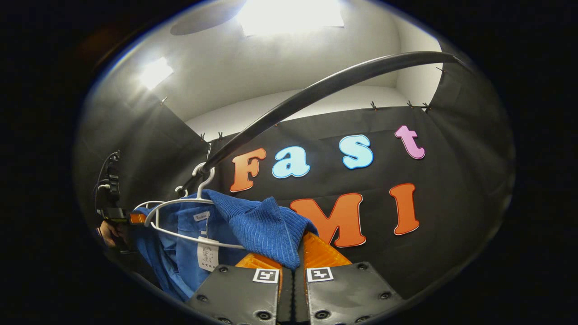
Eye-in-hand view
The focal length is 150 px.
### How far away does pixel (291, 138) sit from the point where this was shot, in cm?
99.7

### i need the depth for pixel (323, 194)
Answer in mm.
732

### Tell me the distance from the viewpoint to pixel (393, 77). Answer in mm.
1590

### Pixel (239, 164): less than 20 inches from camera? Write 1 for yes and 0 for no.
0

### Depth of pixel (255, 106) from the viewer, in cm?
195.3

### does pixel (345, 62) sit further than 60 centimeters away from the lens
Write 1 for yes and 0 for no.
1

